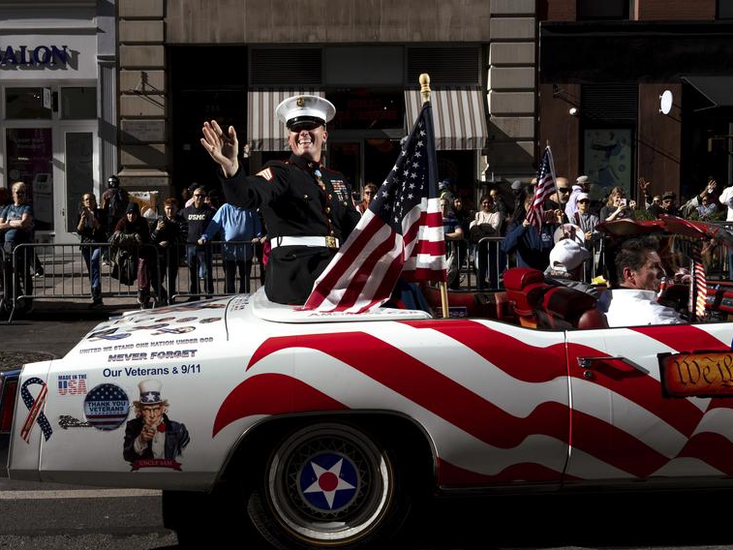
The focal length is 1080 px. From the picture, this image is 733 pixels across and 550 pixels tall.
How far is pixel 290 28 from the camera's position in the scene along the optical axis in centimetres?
2043

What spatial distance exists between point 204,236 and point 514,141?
8.39 meters

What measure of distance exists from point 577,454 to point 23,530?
2599 mm

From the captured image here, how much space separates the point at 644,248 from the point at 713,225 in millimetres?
344

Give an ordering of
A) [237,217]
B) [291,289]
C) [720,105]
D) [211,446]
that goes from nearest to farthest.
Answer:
[211,446] < [291,289] < [237,217] < [720,105]

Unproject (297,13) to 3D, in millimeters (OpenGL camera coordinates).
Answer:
(-1299, 4948, -20367)

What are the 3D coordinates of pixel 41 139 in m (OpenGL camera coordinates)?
(-6.34, 2.63, -21.04)

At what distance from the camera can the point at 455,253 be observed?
13.5 m

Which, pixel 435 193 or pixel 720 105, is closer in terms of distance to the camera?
pixel 435 193

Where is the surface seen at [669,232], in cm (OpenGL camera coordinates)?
(152, 21, -541)

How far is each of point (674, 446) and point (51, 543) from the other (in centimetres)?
278

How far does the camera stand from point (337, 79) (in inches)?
818

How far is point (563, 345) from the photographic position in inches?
176

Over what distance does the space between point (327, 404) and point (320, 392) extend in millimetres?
57

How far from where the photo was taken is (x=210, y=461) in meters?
4.35

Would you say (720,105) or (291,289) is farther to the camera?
(720,105)

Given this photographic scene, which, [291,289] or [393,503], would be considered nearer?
[393,503]

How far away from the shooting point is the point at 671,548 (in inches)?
185

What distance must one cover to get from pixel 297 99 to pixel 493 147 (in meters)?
14.8

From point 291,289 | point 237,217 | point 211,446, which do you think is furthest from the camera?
point 237,217

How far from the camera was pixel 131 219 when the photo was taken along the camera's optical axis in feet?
46.1

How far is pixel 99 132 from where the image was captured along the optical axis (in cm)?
2044

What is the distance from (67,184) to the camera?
69.1ft
